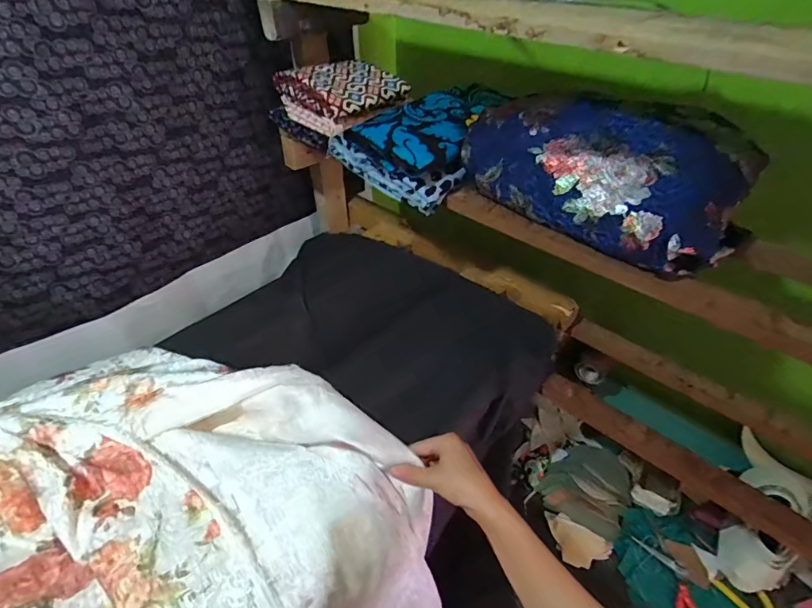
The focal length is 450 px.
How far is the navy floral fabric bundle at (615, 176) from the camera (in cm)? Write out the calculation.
Edges: (467, 131), (737, 234)
Actual span: about 36.8 cm
Apparent span = sqrt((737 - 467)^2 + (234 - 131)^2) = 289 px
Distance from the camera = focal length * actual span / apparent span = 450 * 36.8 / 289 = 57.3 cm
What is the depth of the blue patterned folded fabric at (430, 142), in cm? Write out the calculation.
Edges: (478, 83), (408, 205)
Actual span: about 21.9 cm
Apparent span = sqrt((478 - 408)^2 + (205 - 83)^2) = 141 px
Distance from the camera = focal length * actual span / apparent span = 450 * 21.9 / 141 = 69.9 cm
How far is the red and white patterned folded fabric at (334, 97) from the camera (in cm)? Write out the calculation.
Edges: (284, 109), (409, 85)
Actual span: about 21.7 cm
Apparent span = sqrt((409 - 284)^2 + (109 - 85)^2) = 127 px
Distance from the camera = focal length * actual span / apparent span = 450 * 21.7 / 127 = 76.9 cm
